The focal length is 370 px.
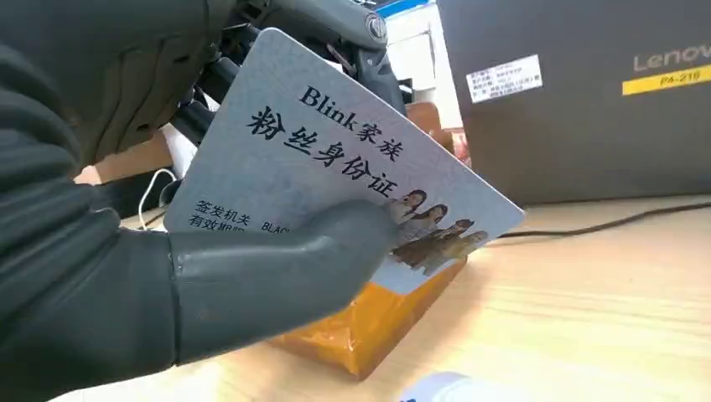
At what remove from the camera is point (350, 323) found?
0.214 m

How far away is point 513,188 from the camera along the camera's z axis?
1.359 ft

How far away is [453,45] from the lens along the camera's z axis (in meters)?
0.357

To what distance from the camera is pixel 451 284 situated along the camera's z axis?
0.304m
